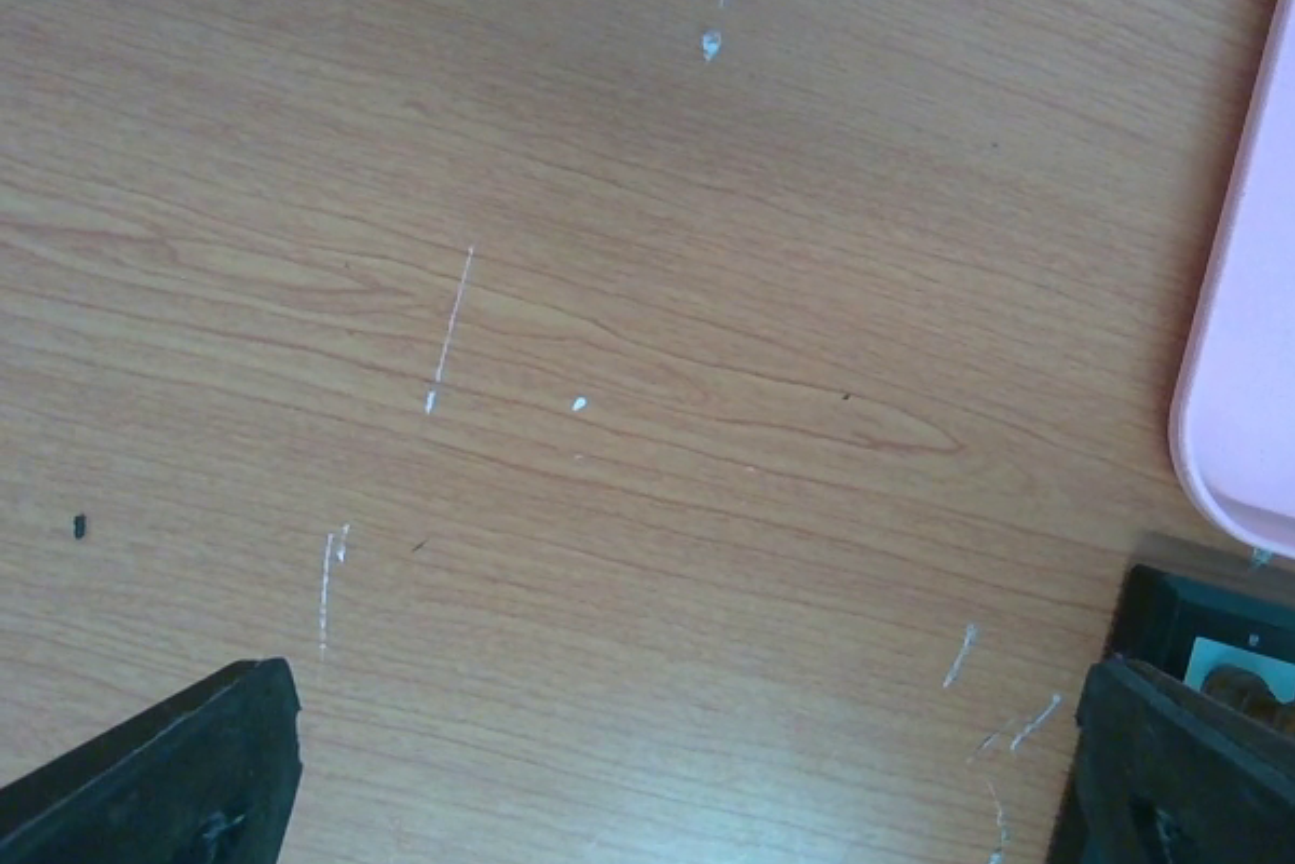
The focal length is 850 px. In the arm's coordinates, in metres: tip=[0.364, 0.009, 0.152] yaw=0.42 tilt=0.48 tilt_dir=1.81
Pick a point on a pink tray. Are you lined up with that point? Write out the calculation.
Pink tray: pixel (1278, 398)
Where the gripper would land: (642, 554)
Gap right in the picture: about 0.187 m
Gap up in the picture: about 0.044 m
Picture right, in the arm's axes = (cos(yaw), sin(yaw)) = (cos(0.42), sin(0.42)) = (0.913, 0.408)
Picture up, in the arm's axes = (-sin(yaw), cos(yaw)) = (-0.408, 0.913)
Move = gap right * picture right + gap up * picture up = 0.187 * (0.913, 0.408) + 0.044 * (-0.408, 0.913) = (0.153, 0.116) m
New position = tip + move = (0.364, 0.009) + (0.153, 0.116) = (0.517, 0.125) m
Distance to move = sqrt(0.153^2 + 0.116^2) = 0.192 m
Lined up (within 0.02 m)? 0.192 >= 0.02, so no
